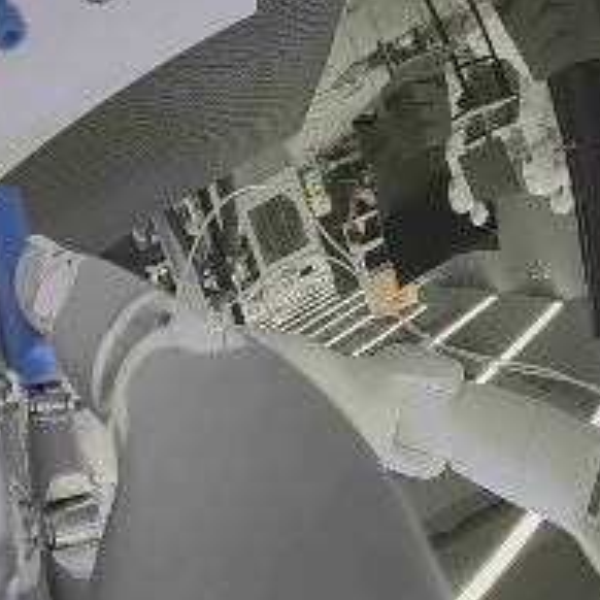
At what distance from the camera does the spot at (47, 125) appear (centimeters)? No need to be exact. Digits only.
21
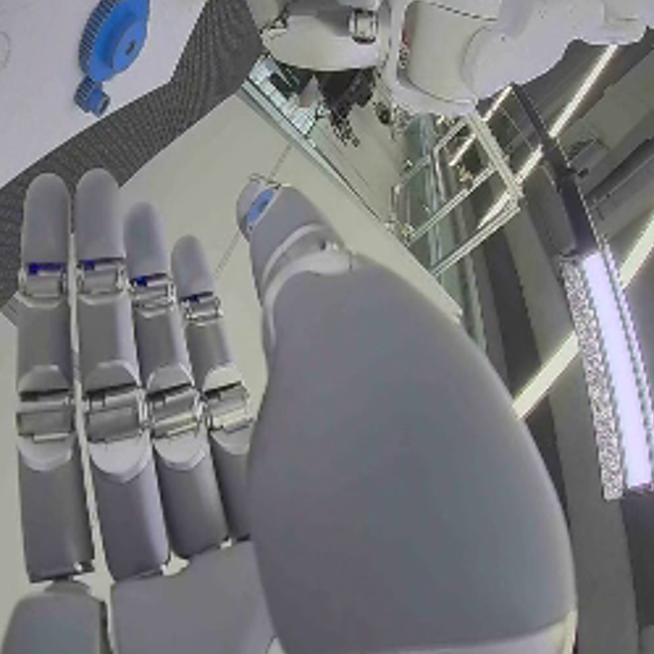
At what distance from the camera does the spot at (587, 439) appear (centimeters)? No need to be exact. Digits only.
152
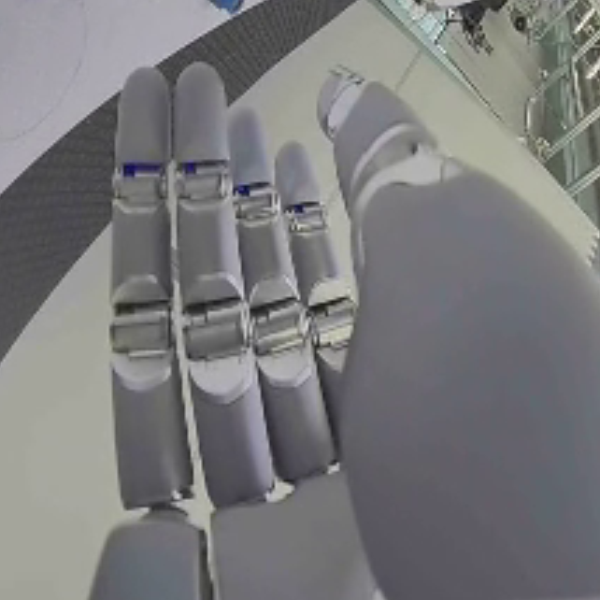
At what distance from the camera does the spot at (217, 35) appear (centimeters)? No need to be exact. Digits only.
29
